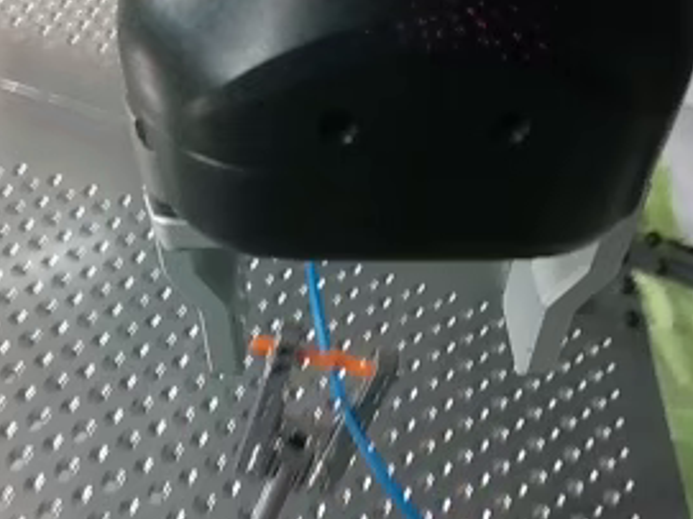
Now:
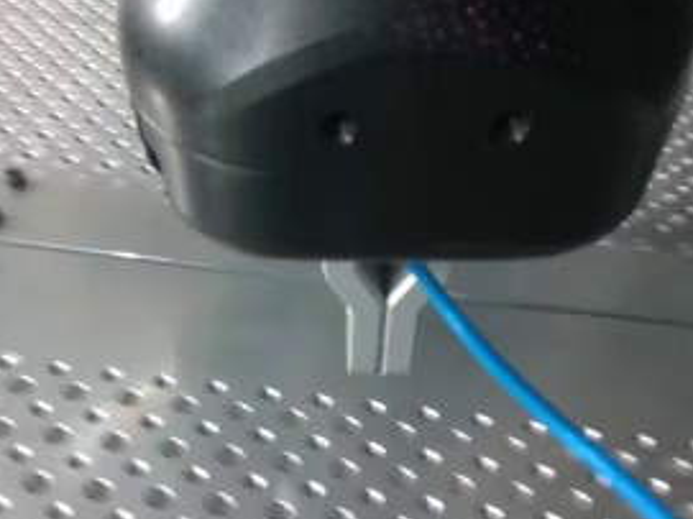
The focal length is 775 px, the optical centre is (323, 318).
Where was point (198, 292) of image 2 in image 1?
[29, 112]
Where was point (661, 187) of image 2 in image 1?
hidden
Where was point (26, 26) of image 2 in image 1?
out of view
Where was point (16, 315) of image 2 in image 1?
out of view
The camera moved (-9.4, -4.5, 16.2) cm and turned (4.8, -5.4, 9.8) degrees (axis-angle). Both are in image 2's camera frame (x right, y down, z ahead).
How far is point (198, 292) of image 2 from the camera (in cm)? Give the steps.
In image 1: (29, 112)
Lens distortion: small
Without the rotation = (29, 112) rotated by (-4.8, 5.4, -9.8) degrees = (90, 229)
Parallax in x = 90 - 198 = -108 px
Pixels from centre = 90 - 323 = -233 px
Depth = (focal length * move right - pixels from centre * move ahead) / parallax = (775 * (-9.4) - (-233) * 16.2) / (-108) = (-7285 - (-3774.6)) / (-108) = -3510.4 / (-108) = 32.5 cm
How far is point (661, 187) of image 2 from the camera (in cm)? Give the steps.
In image 1: hidden, so can't triangulate
Depth: about 42.0 cm
